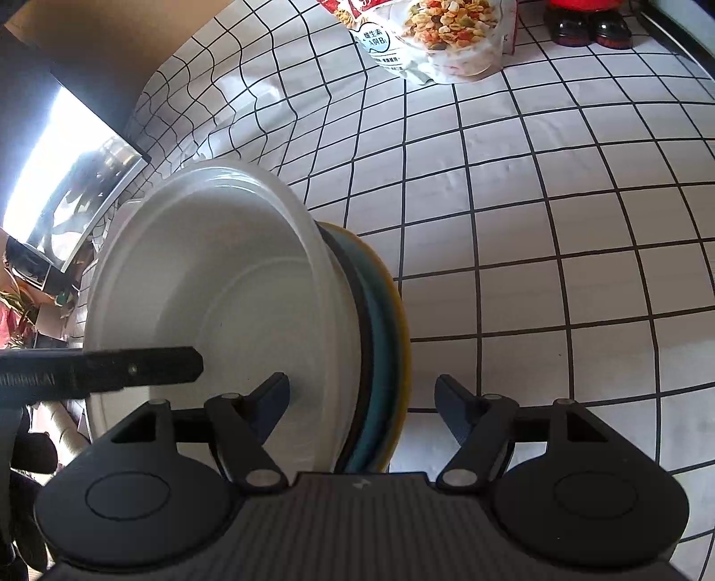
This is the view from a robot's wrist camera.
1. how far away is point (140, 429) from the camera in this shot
67 mm
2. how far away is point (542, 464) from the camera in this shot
53 mm
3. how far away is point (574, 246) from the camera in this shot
154 mm
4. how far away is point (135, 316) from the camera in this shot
131 mm
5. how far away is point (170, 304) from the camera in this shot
139 mm
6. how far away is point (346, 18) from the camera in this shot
222 mm
